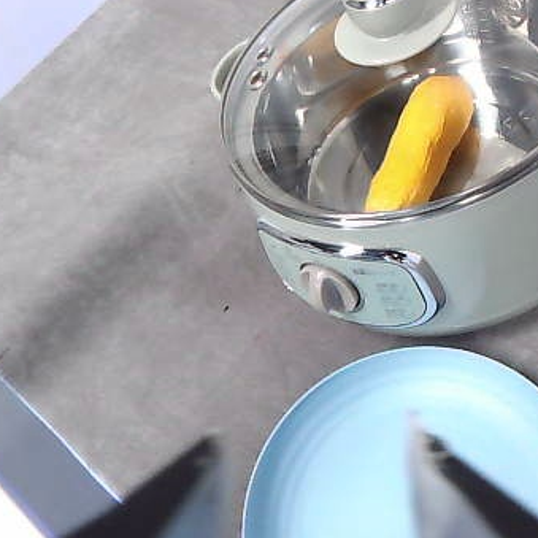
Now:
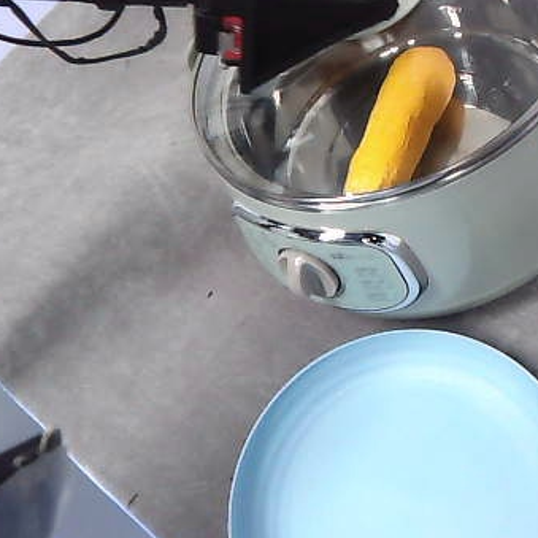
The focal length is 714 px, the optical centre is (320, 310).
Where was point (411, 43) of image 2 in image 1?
[432, 72]
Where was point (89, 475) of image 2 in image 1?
[102, 483]
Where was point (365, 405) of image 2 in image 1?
[379, 420]
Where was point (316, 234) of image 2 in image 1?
[336, 249]
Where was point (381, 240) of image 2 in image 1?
[402, 257]
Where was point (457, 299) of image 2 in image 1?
[472, 318]
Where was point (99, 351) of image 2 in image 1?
[114, 361]
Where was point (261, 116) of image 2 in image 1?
[285, 136]
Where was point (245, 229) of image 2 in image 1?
[268, 243]
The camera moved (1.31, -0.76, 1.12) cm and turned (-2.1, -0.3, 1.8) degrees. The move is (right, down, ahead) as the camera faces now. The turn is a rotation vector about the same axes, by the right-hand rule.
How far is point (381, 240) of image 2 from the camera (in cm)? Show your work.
Same point in image 1: (402, 257)
Lens distortion: small
Without the rotation = (402, 257) rotated by (2.1, 0.3, -1.8) degrees = (404, 228)
Disparity in x = 404 - 381 = 23 px
Pixels from centre = 404 - 320 = 84 px
Depth = (focal length × move right - pixels from centre × move ahead) / disparity = (714 × 1.31 - 84 × 1.12) / 23 = (935.34 - 94.08) / 23 = 841.26 / 23 = 36.6 cm
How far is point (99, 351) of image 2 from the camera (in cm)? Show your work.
Same point in image 1: (114, 361)
Lens distortion: small
Without the rotation = (114, 361) rotated by (2.1, 0.3, -1.8) degrees = (120, 341)
Disparity in x = 120 - 99 = 21 px
Pixels from centre = 120 - 320 = -200 px
Depth = (focal length × move right - pixels from centre × move ahead) / disparity = (714 × 1.31 - (-200) × 1.12) / 21 = (935.34 - (-224)) / 21 = 1159.34 / 21 = 55.2 cm
